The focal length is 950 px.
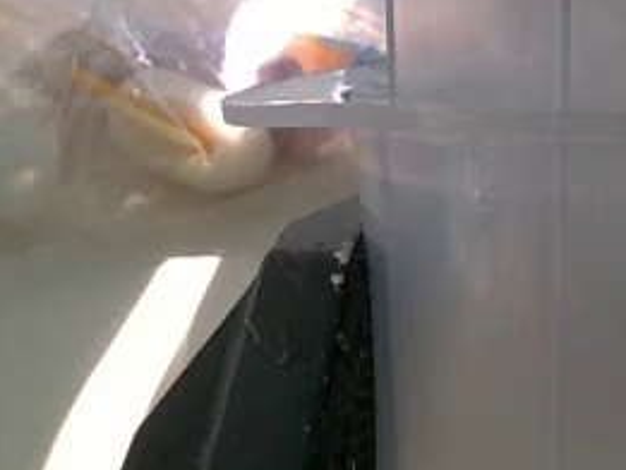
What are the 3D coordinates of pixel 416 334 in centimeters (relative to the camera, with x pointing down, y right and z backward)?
(0.9, 0.9, -8.4)

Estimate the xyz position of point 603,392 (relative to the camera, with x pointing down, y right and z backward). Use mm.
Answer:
(13, 24, -78)

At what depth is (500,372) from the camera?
0.263 ft

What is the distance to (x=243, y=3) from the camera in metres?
0.51

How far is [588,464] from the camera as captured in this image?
81 mm

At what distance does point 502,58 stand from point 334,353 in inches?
1.04

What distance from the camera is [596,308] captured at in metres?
0.08

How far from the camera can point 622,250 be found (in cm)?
7.4

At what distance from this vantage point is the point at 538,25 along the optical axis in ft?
0.23

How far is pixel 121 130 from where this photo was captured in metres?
0.47

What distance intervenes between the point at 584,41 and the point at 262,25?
442 mm

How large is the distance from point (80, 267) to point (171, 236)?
4.5 cm

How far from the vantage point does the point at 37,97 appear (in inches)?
17.78

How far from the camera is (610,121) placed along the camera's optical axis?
0.07m

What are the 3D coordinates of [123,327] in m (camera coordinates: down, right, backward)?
(0.036, -0.075, -0.400)

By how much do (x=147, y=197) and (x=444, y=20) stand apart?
1.339 ft
